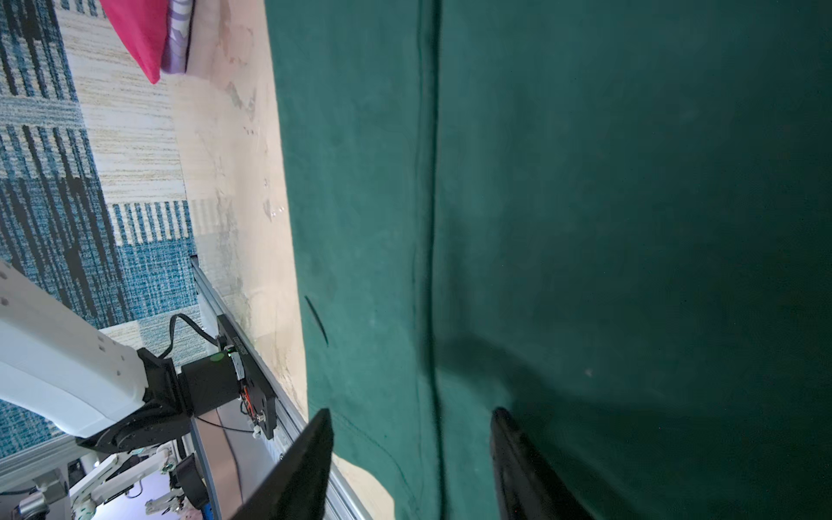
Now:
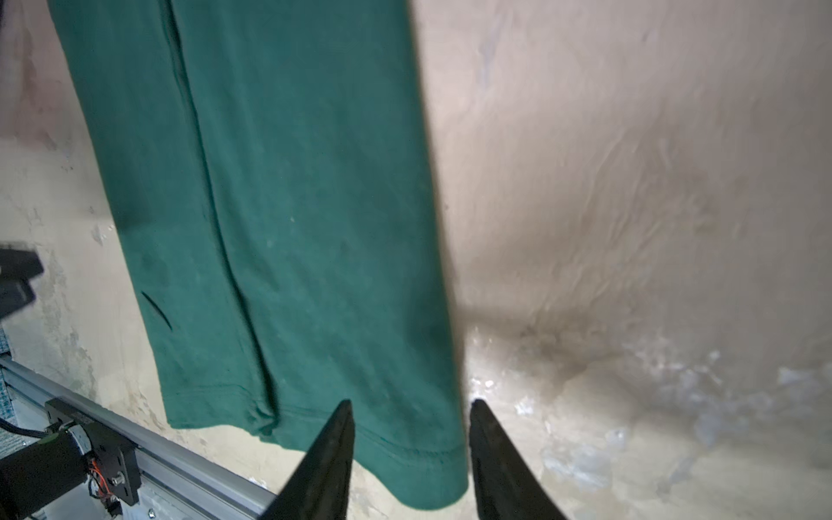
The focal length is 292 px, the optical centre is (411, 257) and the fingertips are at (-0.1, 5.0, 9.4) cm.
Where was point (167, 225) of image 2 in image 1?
[348, 241]
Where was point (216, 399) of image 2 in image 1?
[363, 448]
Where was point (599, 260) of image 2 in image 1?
out of view
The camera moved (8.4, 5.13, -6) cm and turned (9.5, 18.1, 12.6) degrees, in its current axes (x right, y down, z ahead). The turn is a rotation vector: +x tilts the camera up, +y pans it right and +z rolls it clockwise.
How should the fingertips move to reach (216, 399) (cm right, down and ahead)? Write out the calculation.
In image 1: (363, 448)
Lens distortion: small
Without the rotation = (363, 448) rotated by (-9.5, -18.1, -12.6) degrees = (307, 569)
Parallax in y = 569 - 399 = 170 px
Pixels from centre = 569 - 257 = 312 px
Depth = (focal length · move down - pixels from centre · move ahead) / parallax = (292 · 5.13 - 312 · (-6)) / 170 = (1497.96 - (-1872)) / 170 = 3369.96 / 170 = 19.8 cm
Right of the camera ≈ -13.3 cm
Down from the camera ≈ 9.1 cm
From the fingertips = (right, down, depth) - fingertips = (-13.3, 9.1, 19.8) - (-0.1, 5.0, 9.4) = (-13.2, 4.1, 10.4) cm
Between the fingers? no
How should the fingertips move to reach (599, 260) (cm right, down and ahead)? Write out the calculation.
In image 1: out of view, so can't triangulate
Depth ≈ 10.1 cm
Right of the camera = (x - centre x) · depth / focal length = (599 - 411) · 10.1 / 292 = 6.5 cm
Down from the camera = (y - centre y) · depth / focal length = (260 - 257) · 10.1 / 292 = 0.1 cm
From the fingertips = (right, down, depth) - fingertips = (6.5, 0.1, 10.1) - (-0.1, 5.0, 9.4) = (6.6, -4.9, 0.7) cm
Between the fingers? no
